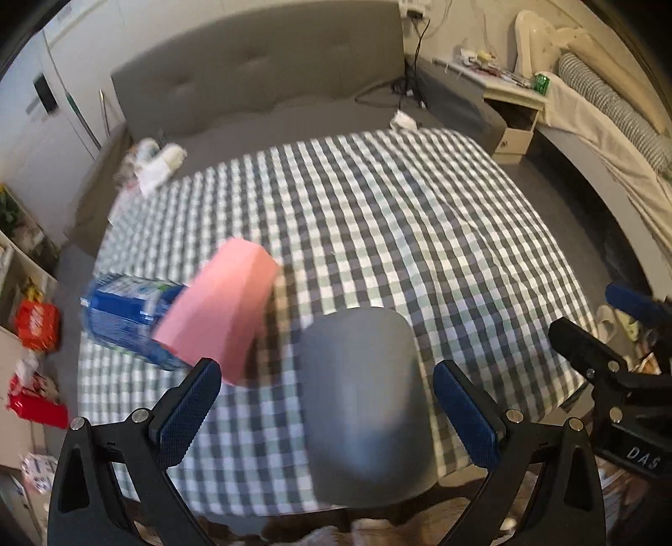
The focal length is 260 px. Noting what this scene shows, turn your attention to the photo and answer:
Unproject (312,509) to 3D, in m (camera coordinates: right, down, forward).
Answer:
(-0.011, 0.157, 0.132)

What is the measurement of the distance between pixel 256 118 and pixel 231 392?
3.104 ft

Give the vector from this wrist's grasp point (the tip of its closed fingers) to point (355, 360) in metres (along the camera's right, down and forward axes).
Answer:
(0.013, 0.000, -0.011)

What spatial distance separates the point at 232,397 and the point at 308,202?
20.0 centimetres

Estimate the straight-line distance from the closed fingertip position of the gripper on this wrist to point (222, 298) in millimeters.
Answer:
77

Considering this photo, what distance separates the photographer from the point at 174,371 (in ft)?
0.615

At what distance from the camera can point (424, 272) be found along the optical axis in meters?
0.205

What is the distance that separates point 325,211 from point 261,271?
106 millimetres

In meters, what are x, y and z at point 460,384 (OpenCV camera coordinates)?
(0.051, 0.037, 0.084)

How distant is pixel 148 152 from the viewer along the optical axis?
2.255 ft

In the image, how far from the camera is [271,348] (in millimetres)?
194

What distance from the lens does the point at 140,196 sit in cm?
64.7

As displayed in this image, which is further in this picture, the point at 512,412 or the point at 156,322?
the point at 156,322

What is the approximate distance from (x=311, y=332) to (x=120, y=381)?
212mm

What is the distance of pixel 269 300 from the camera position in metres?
0.213

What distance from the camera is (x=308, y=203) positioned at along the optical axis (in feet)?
0.854

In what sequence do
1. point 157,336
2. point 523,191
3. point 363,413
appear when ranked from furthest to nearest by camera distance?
point 523,191
point 157,336
point 363,413

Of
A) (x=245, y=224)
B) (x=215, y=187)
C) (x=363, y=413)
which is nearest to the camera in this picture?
(x=363, y=413)

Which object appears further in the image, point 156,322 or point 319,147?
point 319,147

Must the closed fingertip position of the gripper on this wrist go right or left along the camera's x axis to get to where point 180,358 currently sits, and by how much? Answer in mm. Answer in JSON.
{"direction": "left", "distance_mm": 85}

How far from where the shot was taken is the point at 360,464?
93 millimetres

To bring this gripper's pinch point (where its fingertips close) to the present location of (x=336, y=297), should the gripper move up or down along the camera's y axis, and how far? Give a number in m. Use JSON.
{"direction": "up", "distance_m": 0.027}

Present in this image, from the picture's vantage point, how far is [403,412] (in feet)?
0.339

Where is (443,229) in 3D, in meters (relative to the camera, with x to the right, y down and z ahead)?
(0.115, -0.057, 0.233)

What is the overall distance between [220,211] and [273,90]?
0.822 meters

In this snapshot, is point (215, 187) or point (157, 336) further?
point (215, 187)

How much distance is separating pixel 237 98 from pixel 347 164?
820 mm
